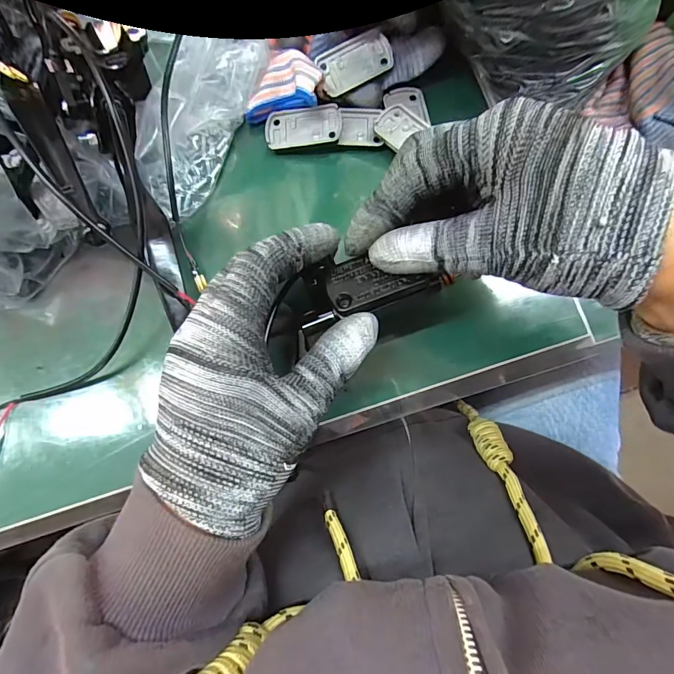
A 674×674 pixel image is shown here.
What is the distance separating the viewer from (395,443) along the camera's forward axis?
0.927 ft

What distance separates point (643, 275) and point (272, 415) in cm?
14.8

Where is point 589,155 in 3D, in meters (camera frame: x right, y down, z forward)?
(0.088, -0.063, 0.143)

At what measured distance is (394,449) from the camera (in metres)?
0.28

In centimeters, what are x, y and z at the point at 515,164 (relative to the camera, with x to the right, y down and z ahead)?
(6.7, -6.4, 15.4)

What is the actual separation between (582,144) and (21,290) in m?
0.30

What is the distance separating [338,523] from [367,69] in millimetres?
296

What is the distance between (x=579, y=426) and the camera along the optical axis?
0.41 meters

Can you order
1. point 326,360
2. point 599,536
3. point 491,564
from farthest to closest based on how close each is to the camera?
point 599,536
point 491,564
point 326,360

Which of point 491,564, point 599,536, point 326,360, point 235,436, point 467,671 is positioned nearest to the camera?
point 467,671

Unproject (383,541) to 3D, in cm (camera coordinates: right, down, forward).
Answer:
(2.7, 11.7, 23.4)

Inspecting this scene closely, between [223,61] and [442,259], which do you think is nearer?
[442,259]

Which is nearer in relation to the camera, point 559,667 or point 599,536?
point 559,667

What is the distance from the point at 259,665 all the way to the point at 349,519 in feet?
0.35

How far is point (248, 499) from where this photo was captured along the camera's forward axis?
17.5 cm

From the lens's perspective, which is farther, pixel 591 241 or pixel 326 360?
pixel 326 360

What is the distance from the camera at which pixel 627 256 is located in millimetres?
142

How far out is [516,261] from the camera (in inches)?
6.25

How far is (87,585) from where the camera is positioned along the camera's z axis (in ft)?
0.56

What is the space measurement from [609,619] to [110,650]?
18.2cm

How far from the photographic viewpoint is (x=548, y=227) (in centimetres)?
14.8

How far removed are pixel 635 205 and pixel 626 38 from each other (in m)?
0.18

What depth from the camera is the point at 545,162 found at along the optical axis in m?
0.15
